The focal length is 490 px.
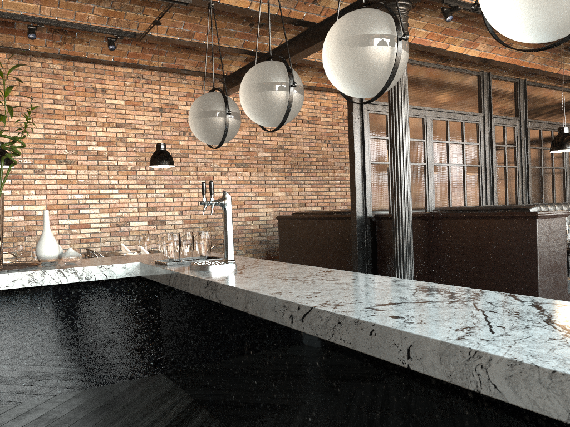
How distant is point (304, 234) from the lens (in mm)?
6941

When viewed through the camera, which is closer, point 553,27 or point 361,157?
point 553,27

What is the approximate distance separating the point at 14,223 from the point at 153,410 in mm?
4811

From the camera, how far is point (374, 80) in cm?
185

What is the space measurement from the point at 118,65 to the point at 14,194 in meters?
2.45

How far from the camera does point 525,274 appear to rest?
13.6ft

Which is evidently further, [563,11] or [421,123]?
[421,123]

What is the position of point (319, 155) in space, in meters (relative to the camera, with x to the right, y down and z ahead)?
(0.67, -1.11, 9.54)

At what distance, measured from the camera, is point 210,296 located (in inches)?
97.5

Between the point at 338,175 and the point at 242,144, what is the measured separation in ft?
7.08

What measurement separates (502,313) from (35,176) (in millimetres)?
6908

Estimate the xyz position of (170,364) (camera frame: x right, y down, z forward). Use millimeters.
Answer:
(-849, 1122, 3663)

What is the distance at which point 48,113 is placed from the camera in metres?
7.04

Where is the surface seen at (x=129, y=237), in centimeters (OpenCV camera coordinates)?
(-240, 37, 762)

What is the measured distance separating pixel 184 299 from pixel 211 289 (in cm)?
99

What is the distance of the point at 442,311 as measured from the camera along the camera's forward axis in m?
1.58

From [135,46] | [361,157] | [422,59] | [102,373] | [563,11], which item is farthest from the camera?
[422,59]

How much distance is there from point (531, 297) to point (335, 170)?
8077 millimetres

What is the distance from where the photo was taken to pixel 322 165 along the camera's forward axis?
377 inches

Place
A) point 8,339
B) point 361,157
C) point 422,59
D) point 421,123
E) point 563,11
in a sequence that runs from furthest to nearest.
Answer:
point 422,59 > point 421,123 > point 361,157 > point 8,339 > point 563,11

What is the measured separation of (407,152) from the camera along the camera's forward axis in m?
4.93

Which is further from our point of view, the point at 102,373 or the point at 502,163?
the point at 502,163

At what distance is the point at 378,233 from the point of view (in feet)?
18.6
